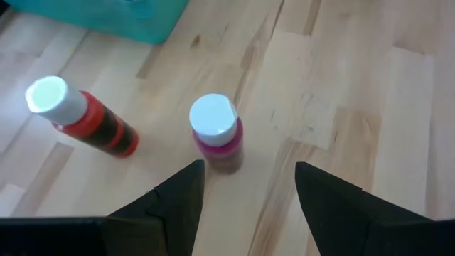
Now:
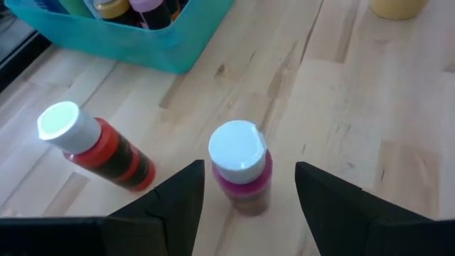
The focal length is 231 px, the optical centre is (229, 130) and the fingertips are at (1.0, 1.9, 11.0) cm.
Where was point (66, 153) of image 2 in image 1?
[55, 125]
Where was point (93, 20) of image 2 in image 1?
out of view
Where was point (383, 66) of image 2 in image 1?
[345, 39]
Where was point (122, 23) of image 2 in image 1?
out of view
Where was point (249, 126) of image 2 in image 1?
[223, 99]
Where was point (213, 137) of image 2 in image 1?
[193, 108]
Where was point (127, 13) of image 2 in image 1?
out of view
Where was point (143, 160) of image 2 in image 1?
[127, 129]
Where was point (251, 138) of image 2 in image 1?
[225, 110]
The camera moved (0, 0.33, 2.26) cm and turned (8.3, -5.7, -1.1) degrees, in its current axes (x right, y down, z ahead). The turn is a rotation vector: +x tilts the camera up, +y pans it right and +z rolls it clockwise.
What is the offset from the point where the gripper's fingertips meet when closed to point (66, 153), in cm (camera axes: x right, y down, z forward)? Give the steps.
In image 1: (55, 125)
Lens distortion: small
With the camera's turn undone = (55, 125) rotated by (-8.3, 5.7, 1.1) degrees = (88, 155)
Disparity in x = 88 − 66 = 22 px
Pixels from centre = 88 − 229 = -141 px
Depth = (focal length × move right − pixels from centre × move ahead) ÷ disparity = (231 × 0 − (-141) × 2.26) ÷ 22 = (0 − (-318.66)) ÷ 22 = 318.66 ÷ 22 = 14.5 cm
Right of the camera ≈ -10.4 cm
Down from the camera ≈ 1.5 cm
Offset = (right, down, depth) − fingertips = (-10.4, 1.5, 14.5) − (1.0, 1.9, 11.0) = (-11.4, -0.4, 3.5) cm
Between the fingers? no
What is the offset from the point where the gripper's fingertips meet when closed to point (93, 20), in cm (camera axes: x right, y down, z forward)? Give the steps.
In image 1: out of view, so can't triangulate
Estimated depth ≈ 23.4 cm
Right of the camera ≈ -14.0 cm
Down from the camera ≈ -11.3 cm
Offset = (right, down, depth) − fingertips = (-14.0, -11.3, 23.4) − (1.0, 1.9, 11.0) = (-15.0, -13.2, 12.4) cm
Between the fingers? no
